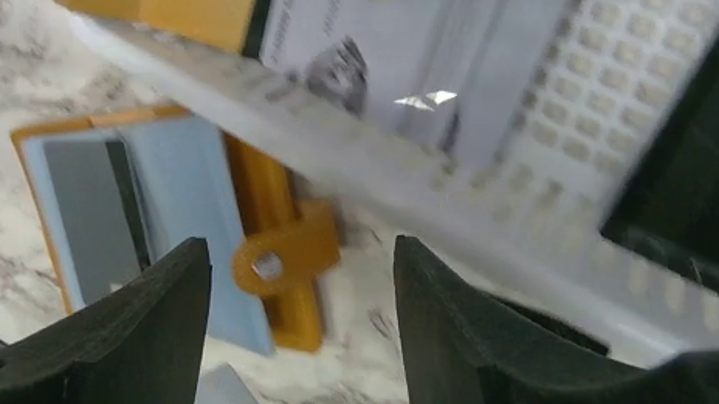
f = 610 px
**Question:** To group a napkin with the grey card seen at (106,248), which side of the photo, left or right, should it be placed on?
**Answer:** left

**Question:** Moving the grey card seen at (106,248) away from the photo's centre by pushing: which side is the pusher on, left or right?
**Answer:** right

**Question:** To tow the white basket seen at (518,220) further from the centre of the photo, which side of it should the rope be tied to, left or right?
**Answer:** right

